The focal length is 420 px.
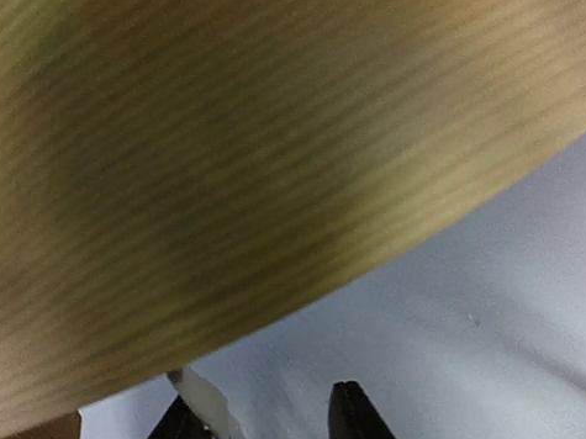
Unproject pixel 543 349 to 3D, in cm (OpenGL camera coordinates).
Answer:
(7.6, -4.1, -10.9)

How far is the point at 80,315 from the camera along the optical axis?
44 millimetres

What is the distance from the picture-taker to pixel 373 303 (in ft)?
0.524

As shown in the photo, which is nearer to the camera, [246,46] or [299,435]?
[246,46]

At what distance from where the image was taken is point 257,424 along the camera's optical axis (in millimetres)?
156

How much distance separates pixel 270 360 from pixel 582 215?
0.135 metres

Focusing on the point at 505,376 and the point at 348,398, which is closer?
the point at 348,398

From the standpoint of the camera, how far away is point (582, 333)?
0.338ft

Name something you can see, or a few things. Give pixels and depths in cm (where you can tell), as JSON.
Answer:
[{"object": "white strip", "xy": [201, 403]}, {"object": "blurred plywood", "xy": [264, 120], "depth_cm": 3.7}]

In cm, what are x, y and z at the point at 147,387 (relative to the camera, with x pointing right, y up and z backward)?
(-7.9, -9.4, -21.0)

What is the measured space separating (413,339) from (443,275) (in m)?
0.026

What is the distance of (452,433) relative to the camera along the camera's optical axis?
0.366 ft

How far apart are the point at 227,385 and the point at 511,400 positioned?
4.75 inches

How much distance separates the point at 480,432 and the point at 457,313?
4.2 cm

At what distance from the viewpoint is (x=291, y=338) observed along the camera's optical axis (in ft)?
0.571

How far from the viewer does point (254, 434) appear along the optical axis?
154 millimetres

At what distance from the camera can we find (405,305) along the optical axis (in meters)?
0.150

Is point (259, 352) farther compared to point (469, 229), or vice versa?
point (259, 352)
